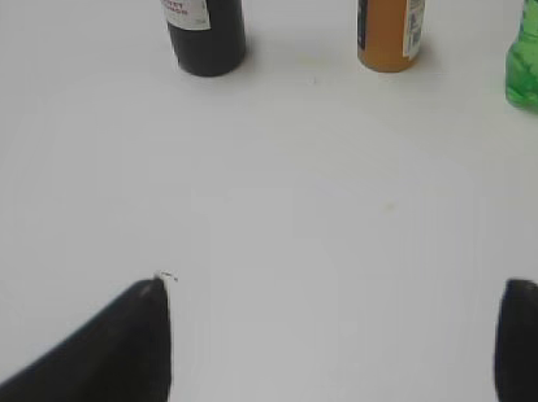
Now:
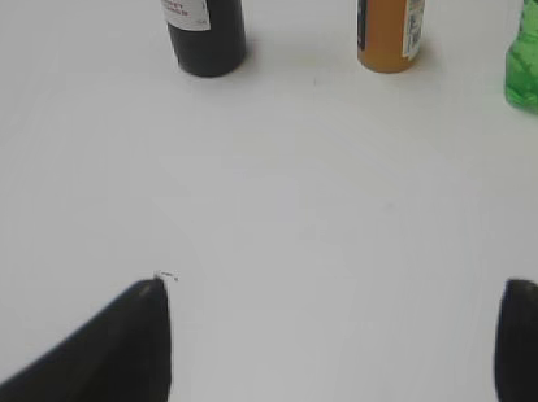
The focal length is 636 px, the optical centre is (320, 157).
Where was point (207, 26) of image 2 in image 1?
[207, 25]
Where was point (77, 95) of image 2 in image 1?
[76, 94]
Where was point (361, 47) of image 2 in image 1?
[362, 46]
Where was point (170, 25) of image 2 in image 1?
[170, 24]
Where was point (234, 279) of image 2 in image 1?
[234, 279]
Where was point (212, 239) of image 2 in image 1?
[212, 239]
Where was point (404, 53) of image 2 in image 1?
[405, 53]
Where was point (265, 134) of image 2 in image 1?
[265, 133]
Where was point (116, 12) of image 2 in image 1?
[116, 11]
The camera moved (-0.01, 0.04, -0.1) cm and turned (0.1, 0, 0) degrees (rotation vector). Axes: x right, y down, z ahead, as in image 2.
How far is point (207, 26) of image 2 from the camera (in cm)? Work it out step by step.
Match in image 1: (207, 25)
Lens distortion: small
Corrected for the turn = (207, 25) rotated by (-0.1, 0, 0) degrees = (207, 26)
Disparity in x = 207 - 207 = 0 px, too small to triangulate
Depth by eye: about 47.8 cm
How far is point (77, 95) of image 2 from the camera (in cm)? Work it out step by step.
Match in image 1: (76, 94)
Lens distortion: small
Corrected for the turn = (76, 94) rotated by (-0.1, 0, 0) degrees = (76, 95)
Disparity in x = 76 - 77 = -1 px, too small to triangulate
Depth by eye: about 50.0 cm
